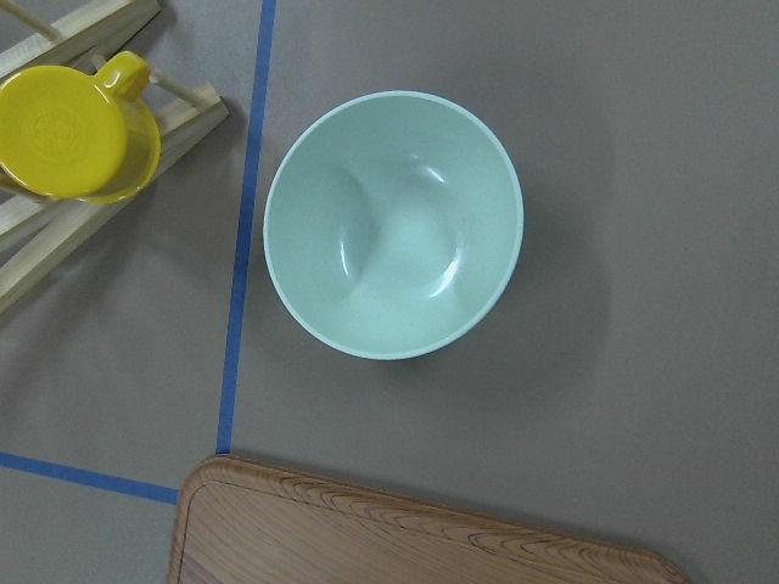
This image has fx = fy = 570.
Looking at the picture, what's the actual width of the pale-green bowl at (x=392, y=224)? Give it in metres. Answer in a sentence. From the image, the width of the pale-green bowl at (x=392, y=224) is estimated at 0.13 m.
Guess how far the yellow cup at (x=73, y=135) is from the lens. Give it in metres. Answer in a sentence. The camera sees the yellow cup at (x=73, y=135) at a depth of 0.29 m.
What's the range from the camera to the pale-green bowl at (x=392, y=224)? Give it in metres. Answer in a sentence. The distance from the camera to the pale-green bowl at (x=392, y=224) is 0.34 m.
